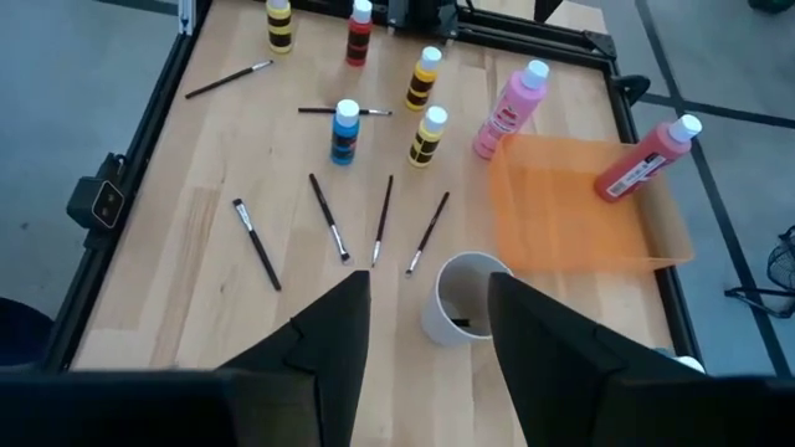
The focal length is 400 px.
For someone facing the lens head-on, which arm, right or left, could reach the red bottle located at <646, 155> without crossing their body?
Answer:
left
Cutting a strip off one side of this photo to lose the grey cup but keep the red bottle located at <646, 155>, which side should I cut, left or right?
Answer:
left
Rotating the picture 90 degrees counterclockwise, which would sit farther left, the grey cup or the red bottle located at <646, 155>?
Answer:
the red bottle
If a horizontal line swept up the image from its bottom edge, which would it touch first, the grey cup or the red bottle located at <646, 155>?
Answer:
the grey cup
